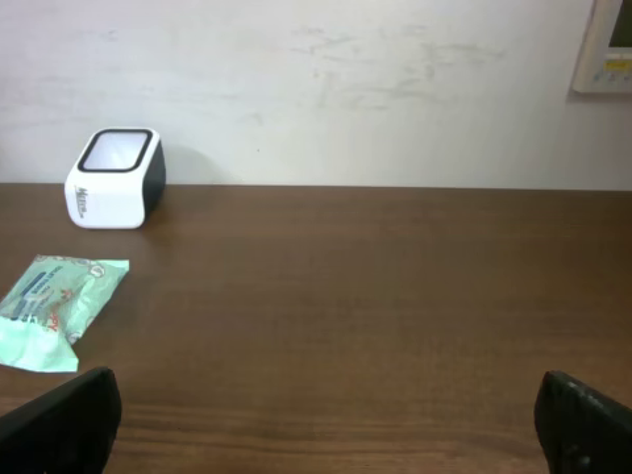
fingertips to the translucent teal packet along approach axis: 186 millimetres
